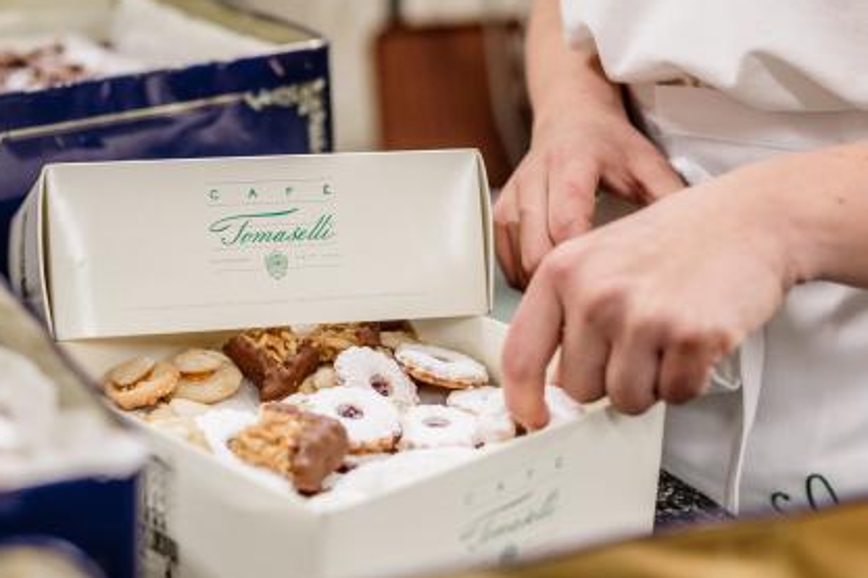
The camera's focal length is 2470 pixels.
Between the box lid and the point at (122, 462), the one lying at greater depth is the box lid.
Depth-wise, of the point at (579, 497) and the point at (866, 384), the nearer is the point at (579, 497).
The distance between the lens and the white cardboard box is one hundred sixteen centimetres.
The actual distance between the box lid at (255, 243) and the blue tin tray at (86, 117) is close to twenty centimetres.
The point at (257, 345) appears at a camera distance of one hundred fourteen centimetres.
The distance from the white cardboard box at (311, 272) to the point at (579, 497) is nineteen centimetres.
